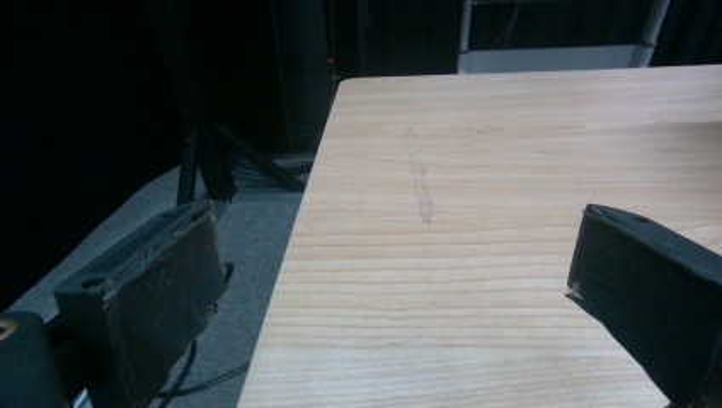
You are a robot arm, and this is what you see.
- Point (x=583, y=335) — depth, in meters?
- About 0.152 m.
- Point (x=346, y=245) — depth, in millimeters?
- About 206 mm.
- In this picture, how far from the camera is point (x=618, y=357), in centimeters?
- About 14.4 cm.
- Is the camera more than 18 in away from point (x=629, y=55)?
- Yes.
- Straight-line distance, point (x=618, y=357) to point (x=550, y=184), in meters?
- About 0.128 m.
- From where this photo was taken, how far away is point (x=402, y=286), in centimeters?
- About 17.9 cm.
